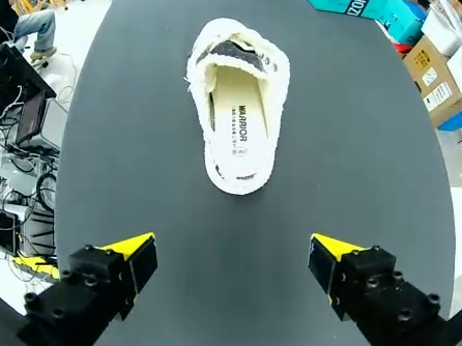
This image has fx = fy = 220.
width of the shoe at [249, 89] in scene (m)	0.09
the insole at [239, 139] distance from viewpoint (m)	0.25
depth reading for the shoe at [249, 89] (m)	0.26
